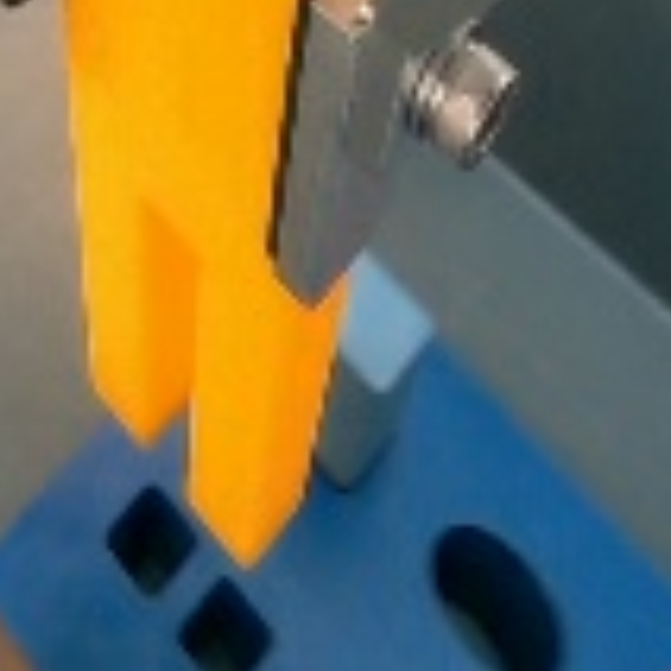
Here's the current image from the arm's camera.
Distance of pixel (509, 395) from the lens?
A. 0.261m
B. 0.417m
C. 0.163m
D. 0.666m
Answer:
B
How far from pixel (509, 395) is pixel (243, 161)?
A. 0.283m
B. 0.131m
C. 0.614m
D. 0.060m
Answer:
A
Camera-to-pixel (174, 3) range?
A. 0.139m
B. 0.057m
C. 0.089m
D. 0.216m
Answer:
A
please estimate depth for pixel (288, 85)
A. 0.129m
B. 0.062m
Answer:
A
